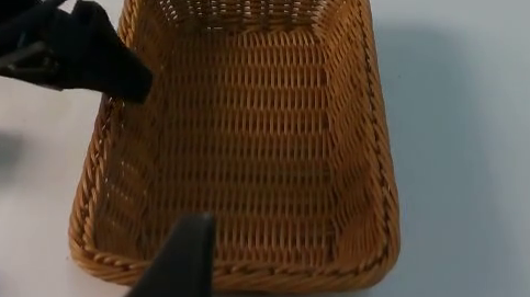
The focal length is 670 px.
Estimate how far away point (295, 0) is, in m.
0.601
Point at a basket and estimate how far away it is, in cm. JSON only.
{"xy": [240, 128], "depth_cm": 53.6}
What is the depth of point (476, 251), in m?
0.463
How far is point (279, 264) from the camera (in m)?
0.398
